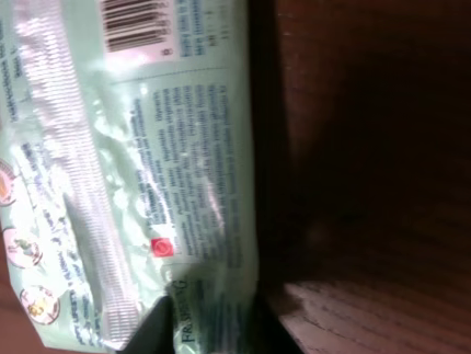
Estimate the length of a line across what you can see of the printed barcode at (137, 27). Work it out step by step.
Real size ≈ 1.4 cm
Edges: (104, 27), (171, 27)
Apparent size = 171 - 104 = 67 px
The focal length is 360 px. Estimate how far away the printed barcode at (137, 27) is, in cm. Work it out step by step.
Depth = focal length × real size / apparent size = 360 × 1.4 / 67 = 7.5 cm
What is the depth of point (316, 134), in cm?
8.9
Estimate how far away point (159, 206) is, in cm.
8.1
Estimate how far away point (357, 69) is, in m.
0.081
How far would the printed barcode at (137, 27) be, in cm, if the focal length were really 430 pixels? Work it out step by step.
Depth = focal length × real size / apparent size = 430 × 1.4 / 67 = 9.0 cm
